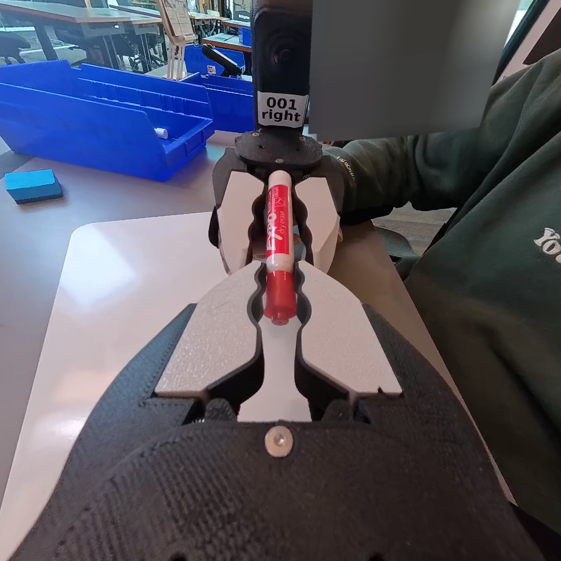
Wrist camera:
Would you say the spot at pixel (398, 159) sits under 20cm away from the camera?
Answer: No
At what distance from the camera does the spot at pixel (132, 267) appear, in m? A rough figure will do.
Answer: Approx. 0.26m
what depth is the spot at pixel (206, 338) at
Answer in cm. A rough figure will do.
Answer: Approx. 8cm
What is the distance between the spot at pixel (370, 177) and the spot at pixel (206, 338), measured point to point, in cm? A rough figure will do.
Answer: Approx. 34cm
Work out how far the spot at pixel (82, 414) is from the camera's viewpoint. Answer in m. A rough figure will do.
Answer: Approx. 0.17m
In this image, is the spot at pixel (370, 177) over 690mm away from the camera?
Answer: No
